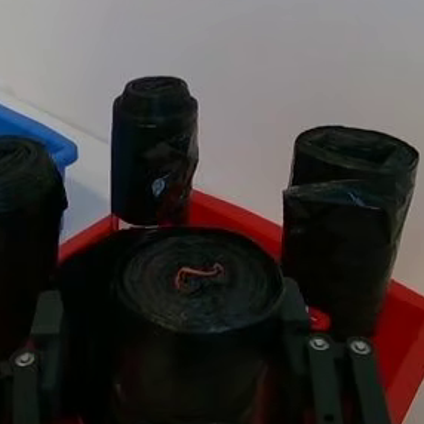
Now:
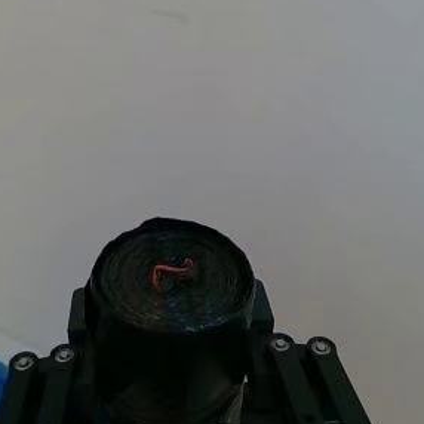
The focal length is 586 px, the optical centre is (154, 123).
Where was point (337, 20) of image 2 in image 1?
out of view
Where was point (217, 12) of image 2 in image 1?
out of view
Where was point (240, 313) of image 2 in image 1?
on the gripper
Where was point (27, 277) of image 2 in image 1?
[79, 56]
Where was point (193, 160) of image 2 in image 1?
out of view
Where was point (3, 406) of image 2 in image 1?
on the gripper
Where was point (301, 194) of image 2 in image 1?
out of view
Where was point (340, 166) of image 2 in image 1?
out of view
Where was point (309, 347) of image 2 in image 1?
on the gripper
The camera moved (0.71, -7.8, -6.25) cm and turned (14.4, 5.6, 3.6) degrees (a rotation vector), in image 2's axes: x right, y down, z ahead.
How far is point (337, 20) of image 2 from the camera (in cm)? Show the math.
Match in image 1: out of view, so can't triangulate
Estimated depth ≈ 38.4 cm
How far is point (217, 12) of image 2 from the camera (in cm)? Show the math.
Match in image 1: out of view, so can't triangulate
Estimated depth ≈ 43.4 cm
